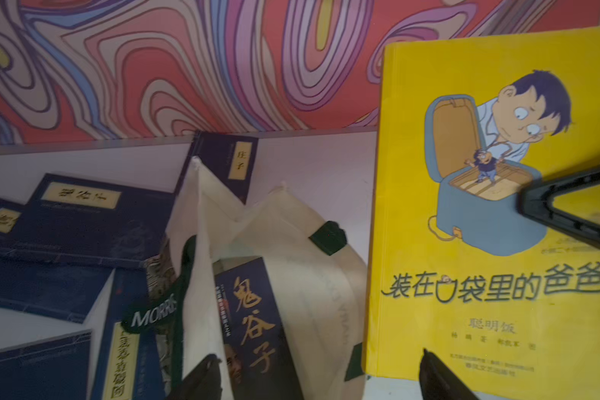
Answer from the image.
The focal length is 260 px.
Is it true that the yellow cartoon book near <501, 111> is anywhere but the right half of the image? no
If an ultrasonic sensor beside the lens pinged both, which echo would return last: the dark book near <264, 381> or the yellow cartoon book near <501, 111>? the dark book
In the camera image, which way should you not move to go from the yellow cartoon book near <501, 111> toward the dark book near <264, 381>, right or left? right
